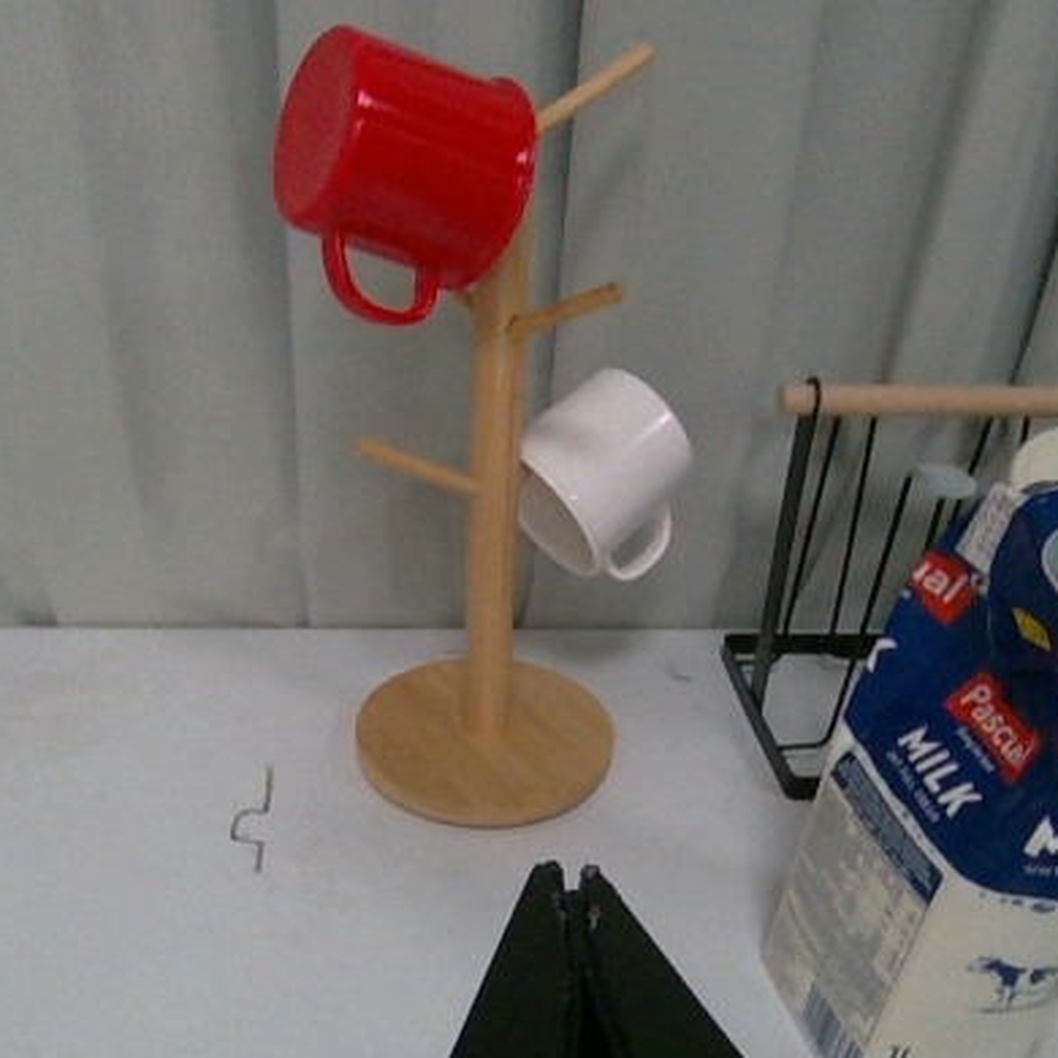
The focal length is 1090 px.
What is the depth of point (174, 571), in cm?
59.5
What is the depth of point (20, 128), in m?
0.450
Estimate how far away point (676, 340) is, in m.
0.519
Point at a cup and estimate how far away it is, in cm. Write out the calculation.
Pixel: (606, 454)
Edges: (574, 571), (627, 375)
Size in the image = sqrt((627 - 574)**2 + (571 - 375)**2) = 203 px
Physical size ~ 9.0 cm
Distance from the camera = focal length * physical size / size in the image = 1090 * 9.0 / 203 = 48.3 cm
